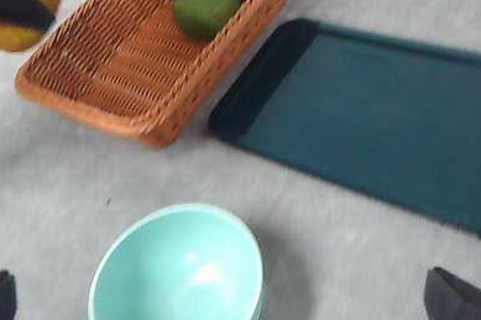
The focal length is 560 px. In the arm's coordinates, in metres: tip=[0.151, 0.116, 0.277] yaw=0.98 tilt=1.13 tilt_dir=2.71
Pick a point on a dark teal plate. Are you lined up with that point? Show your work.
Dark teal plate: pixel (396, 122)
Spot straight below the gripper: below the image
Error right in the image ≈ 0.069 m
Error up in the image ≈ 0.260 m
Image right, in the arm's axes = (cos(yaw), sin(yaw)) = (cos(0.98), sin(0.98)) = (0.557, 0.830)
Image up, in the arm's axes = (-sin(yaw), cos(yaw)) = (-0.830, 0.557)
Move = error right × image right + error up × image up = 0.069 × (0.557, 0.830) + 0.260 × (-0.830, 0.557) = (-0.177, 0.202) m
Target = tip + move = (0.151, 0.116) + (-0.177, 0.202) = (-0.026, 0.318) m
Distance to move = √((-0.177)² + 0.202²) = 0.269 m
Lined up (within 0.02 m)? 0.269 ≥ 0.02, so no
